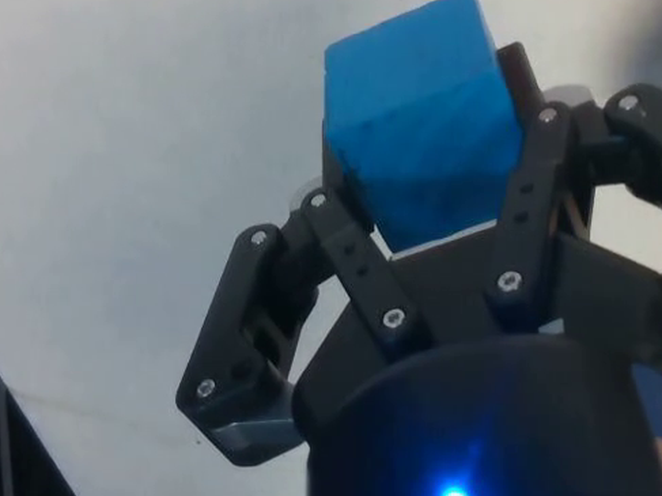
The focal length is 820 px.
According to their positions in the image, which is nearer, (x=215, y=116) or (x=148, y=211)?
(x=215, y=116)

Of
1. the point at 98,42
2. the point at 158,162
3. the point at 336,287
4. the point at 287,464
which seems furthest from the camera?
the point at 287,464

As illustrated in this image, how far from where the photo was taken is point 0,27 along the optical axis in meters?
0.401

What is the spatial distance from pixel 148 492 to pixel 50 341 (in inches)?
7.30

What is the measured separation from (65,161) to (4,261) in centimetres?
9.6

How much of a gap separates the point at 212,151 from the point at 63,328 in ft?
0.611

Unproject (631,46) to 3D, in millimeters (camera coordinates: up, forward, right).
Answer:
(94, 385, 140)

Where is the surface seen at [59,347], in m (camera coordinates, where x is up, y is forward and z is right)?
(-0.067, 0.561, -0.183)

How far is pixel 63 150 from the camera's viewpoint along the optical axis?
44.8 cm

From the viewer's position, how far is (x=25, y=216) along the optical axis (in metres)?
0.483

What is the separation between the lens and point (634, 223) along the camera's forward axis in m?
0.456

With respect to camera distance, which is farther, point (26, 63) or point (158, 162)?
point (158, 162)

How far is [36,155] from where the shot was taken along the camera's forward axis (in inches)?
17.81

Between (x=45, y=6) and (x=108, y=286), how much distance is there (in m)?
0.187

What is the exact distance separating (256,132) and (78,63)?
3.70 inches

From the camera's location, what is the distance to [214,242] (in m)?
0.487

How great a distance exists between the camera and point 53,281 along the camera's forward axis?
1.701ft

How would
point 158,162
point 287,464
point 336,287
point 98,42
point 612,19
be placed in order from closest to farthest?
point 612,19
point 98,42
point 158,162
point 336,287
point 287,464

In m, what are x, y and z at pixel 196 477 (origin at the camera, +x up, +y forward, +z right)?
(-0.181, 0.659, -0.106)

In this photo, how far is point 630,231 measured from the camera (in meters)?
0.460

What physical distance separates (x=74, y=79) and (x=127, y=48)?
0.036 metres

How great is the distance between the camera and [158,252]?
49.5 centimetres

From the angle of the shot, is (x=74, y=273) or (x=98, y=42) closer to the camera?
(x=98, y=42)
